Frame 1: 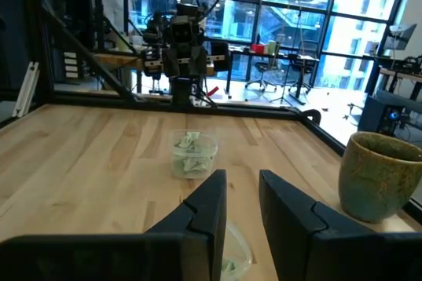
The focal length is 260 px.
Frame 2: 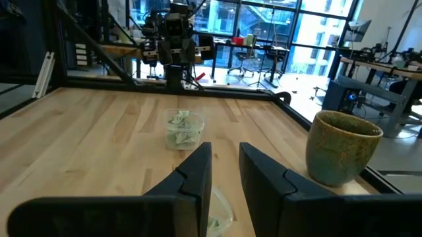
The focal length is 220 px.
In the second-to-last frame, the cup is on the right.
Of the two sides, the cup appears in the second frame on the right.
